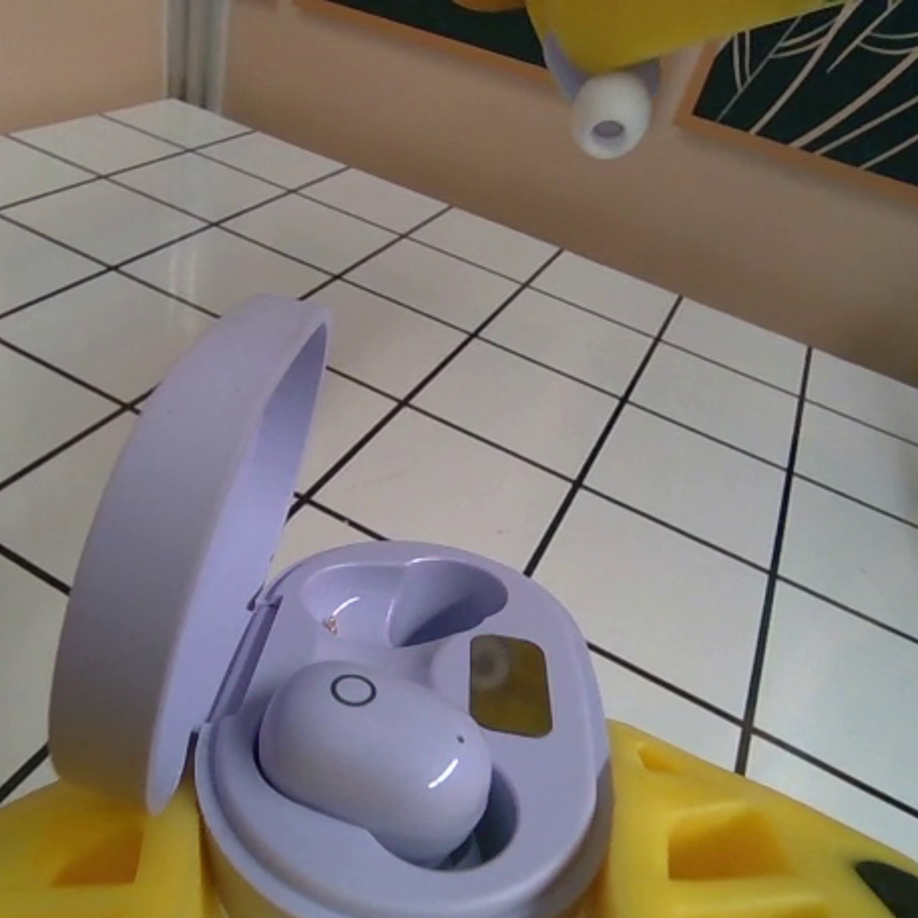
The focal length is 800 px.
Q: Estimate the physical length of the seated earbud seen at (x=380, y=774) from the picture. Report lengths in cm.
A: 2.0
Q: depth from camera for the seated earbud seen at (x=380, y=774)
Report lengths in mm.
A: 66
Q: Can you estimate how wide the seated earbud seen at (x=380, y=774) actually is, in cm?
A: 1.4
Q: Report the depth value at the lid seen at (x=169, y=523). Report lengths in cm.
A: 5.6
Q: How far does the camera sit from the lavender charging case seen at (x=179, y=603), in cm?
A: 5.5
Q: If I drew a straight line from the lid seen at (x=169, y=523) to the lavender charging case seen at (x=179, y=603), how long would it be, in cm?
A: 0.6
